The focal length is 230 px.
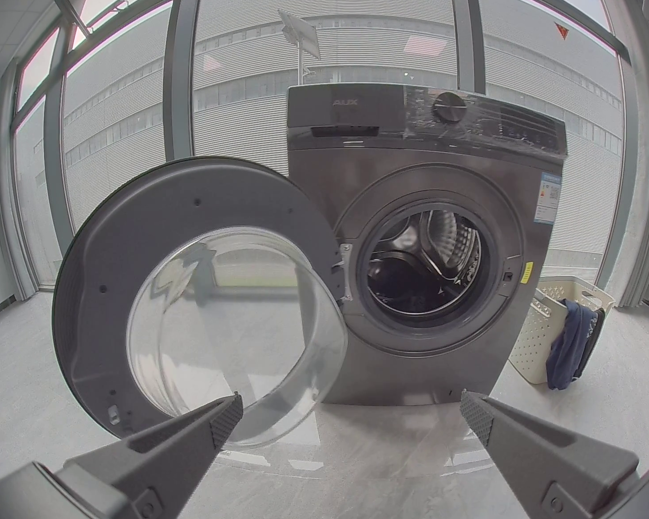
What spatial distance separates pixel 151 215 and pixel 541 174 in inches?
25.39

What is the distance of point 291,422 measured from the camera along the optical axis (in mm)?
282

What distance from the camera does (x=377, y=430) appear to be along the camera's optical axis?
55.2cm

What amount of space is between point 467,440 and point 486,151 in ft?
2.455

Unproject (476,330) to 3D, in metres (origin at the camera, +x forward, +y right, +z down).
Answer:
(0.492, 0.383, 0.175)

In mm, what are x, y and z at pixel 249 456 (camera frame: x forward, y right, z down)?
(491, -222, 537)

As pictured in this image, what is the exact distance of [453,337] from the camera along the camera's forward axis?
0.508 m

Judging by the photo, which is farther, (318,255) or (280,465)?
(280,465)

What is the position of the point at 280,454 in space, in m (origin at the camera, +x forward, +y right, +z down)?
(0.503, -0.134, 0.530)

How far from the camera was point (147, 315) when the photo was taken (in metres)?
0.209

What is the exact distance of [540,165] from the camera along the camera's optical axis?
0.336 metres

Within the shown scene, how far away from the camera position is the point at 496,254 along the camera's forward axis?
42.2 cm

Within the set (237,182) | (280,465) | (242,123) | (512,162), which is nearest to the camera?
(237,182)

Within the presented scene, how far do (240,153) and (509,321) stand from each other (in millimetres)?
1367

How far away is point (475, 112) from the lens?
333mm

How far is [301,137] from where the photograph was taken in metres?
0.401

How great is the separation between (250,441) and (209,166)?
1.102ft

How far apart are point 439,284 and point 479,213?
0.404 meters

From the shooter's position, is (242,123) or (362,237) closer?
(362,237)

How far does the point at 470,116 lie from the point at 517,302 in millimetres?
437

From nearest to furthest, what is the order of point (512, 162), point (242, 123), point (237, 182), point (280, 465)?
point (237, 182) → point (512, 162) → point (280, 465) → point (242, 123)

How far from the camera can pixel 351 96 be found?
14.26 inches

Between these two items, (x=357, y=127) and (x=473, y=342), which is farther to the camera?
(x=473, y=342)
